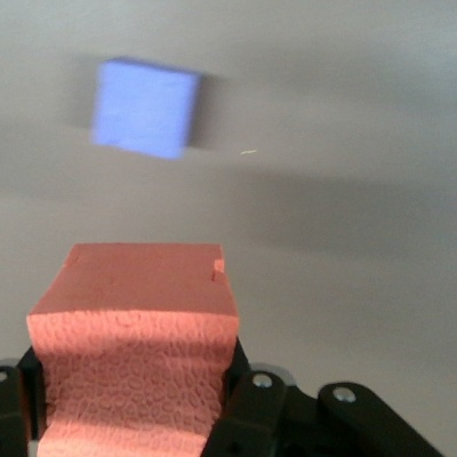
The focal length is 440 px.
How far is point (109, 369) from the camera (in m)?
0.119
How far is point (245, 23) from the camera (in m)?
0.334
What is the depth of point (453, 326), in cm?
39.1
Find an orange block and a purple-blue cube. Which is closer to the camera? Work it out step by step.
Orange block: pixel (134, 343), depth ~ 11.8 cm
Purple-blue cube: pixel (146, 110), depth ~ 30.7 cm
Comparison: 11.8 < 30.7
Closer to the camera: orange block
